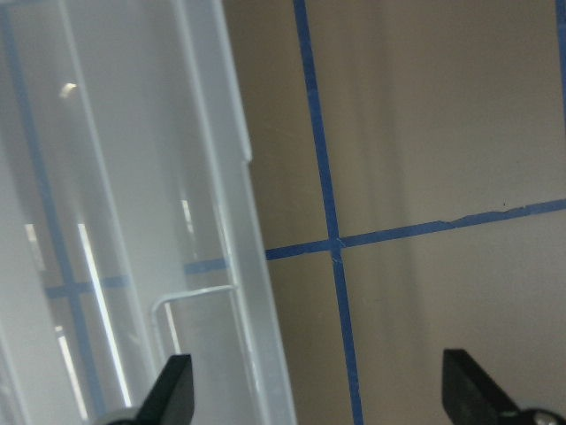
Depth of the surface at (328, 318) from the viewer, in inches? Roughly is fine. 15 in
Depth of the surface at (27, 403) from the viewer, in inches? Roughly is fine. 15 in
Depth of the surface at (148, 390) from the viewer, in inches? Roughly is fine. 15 in
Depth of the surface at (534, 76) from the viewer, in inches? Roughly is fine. 15 in
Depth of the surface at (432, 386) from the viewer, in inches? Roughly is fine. 16 in
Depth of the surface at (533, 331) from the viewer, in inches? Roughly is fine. 16 in
